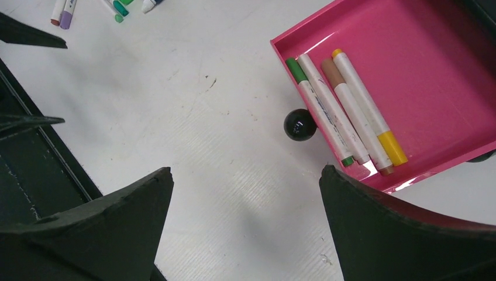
From the camera's view, compared with the black knob at <300, 126>, is the yellow cap at <386, 137> right or left?
=> Right.
which way should the gripper go, right or left, to line up with the pink drawer at <419, 49>?
=> Right.
After a forward step of 80 mm, would the gripper's fingertips sit beyond the pink drawer at <419, 49>? (yes/no)
=> No.
Up or down: where is the pink drawer at <419, 49> in the image relative to the yellow cap at <386, 137>?
=> Up.
To land on the black knob at <300, 126>, should the pink drawer at <419, 49> move up or down on screen?
=> Down.
